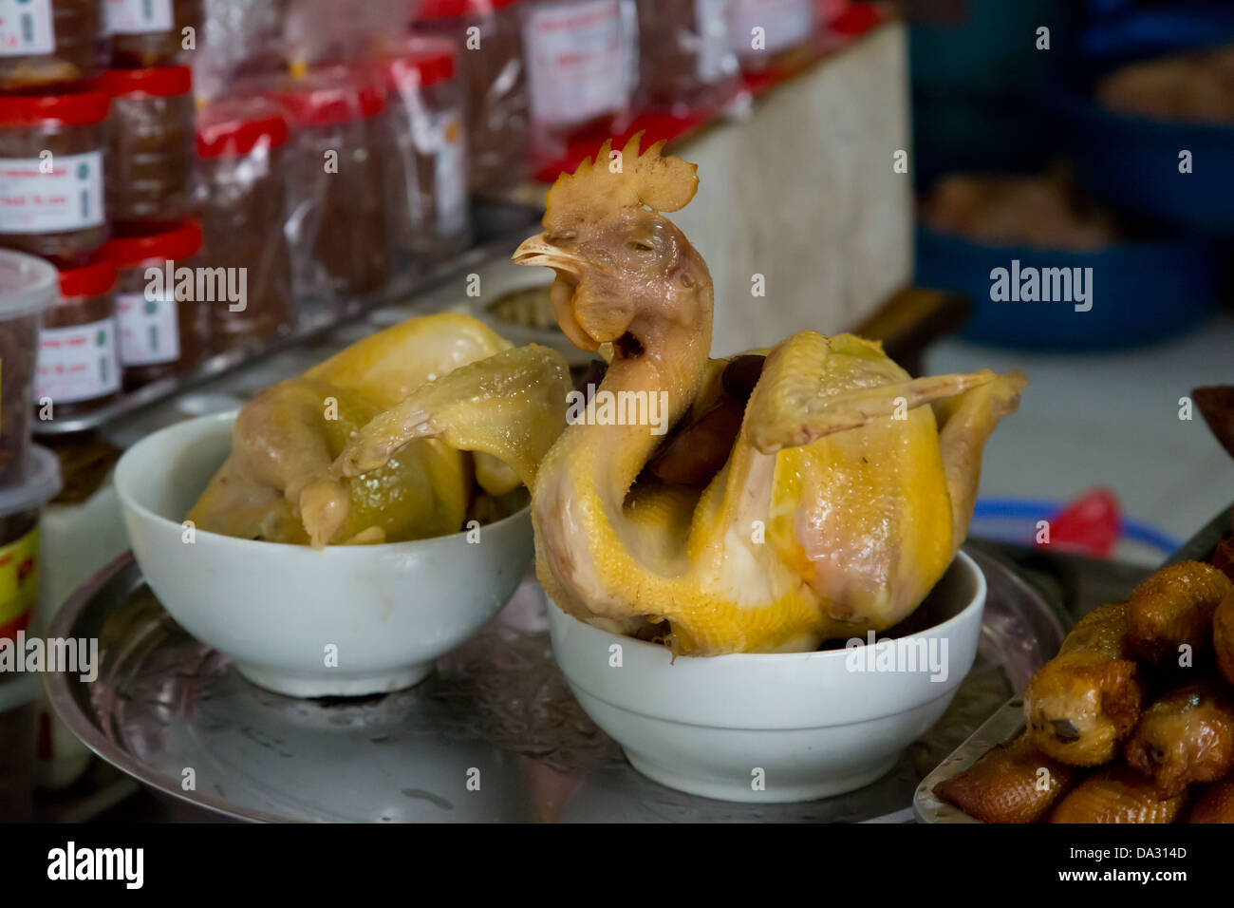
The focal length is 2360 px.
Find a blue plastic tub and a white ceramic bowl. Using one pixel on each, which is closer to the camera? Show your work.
Blue plastic tub: pixel (1117, 291), depth ≈ 250.9 cm
White ceramic bowl: pixel (772, 701), depth ≈ 96.0 cm
Compare the depths: 96.0 < 250.9
Answer: white ceramic bowl
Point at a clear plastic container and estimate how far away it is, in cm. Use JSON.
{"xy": [245, 214], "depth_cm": 137.3}
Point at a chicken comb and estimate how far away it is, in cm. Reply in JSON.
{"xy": [625, 181], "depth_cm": 93.1}
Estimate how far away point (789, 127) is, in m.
1.77
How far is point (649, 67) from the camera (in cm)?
172.8
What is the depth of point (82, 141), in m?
1.25
